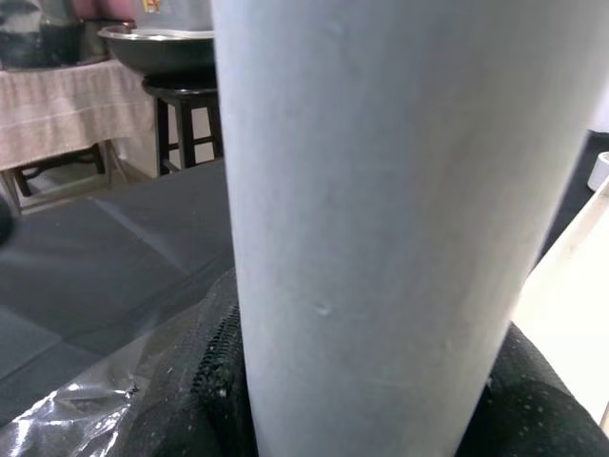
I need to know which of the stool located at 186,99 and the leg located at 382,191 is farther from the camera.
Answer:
The stool
